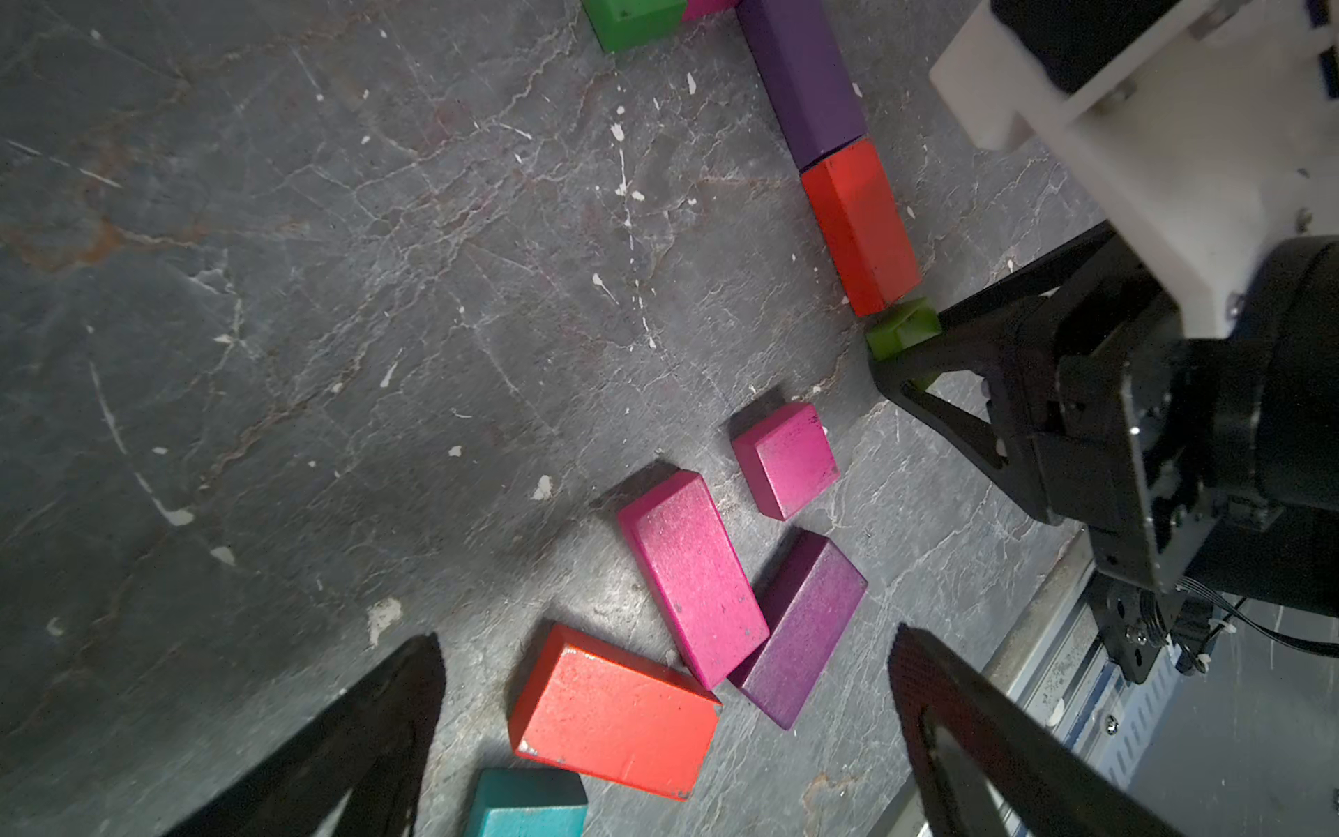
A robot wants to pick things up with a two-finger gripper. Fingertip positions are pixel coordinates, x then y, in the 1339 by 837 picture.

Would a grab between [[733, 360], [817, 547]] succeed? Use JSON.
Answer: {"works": false, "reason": "blocked"}

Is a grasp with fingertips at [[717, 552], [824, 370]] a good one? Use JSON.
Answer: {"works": false, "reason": "blocked"}

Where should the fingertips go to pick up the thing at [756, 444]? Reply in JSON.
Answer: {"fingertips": [[717, 467], [808, 395]]}

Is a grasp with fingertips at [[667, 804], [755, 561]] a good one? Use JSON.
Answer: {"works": true}

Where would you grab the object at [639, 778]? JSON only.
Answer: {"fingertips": [[627, 797], [741, 528]]}

